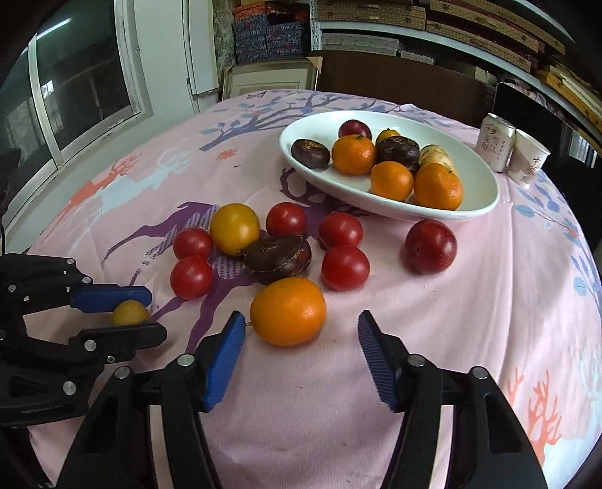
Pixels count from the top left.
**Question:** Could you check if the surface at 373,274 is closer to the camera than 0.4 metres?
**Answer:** yes

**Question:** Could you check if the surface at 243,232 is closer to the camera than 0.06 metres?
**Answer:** no

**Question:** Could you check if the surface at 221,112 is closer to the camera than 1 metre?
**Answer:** yes

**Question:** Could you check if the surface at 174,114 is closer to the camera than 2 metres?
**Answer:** yes

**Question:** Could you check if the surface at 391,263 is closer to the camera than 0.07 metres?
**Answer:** no

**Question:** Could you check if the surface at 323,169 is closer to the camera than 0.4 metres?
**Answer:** yes

